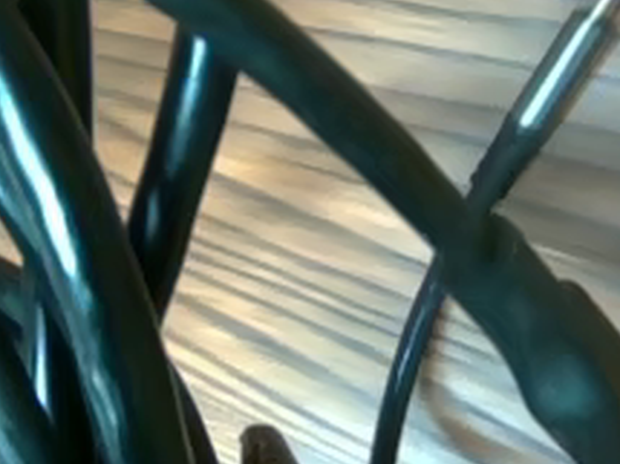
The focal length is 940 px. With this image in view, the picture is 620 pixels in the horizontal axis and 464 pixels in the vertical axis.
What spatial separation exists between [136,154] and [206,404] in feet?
0.199

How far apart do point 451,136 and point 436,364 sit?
46mm

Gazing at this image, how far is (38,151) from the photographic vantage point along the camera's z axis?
0.064 m

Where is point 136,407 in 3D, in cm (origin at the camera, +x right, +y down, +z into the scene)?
(-1.2, 1.2, 6.7)

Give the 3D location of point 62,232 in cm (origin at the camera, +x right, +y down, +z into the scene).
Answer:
(-1.7, 0.0, 6.5)

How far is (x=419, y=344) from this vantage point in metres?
0.193

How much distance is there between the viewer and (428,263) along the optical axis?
0.624 ft

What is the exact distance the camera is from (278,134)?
19.9 centimetres

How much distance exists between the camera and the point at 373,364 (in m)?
0.200

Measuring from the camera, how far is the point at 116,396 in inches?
2.61

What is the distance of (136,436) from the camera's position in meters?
0.067

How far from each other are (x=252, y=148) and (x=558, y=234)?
0.065m

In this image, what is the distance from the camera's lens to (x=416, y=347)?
0.193 m

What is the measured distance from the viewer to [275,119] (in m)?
0.199

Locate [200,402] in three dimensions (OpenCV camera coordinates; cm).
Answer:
(-2.6, 3.9, 22.2)
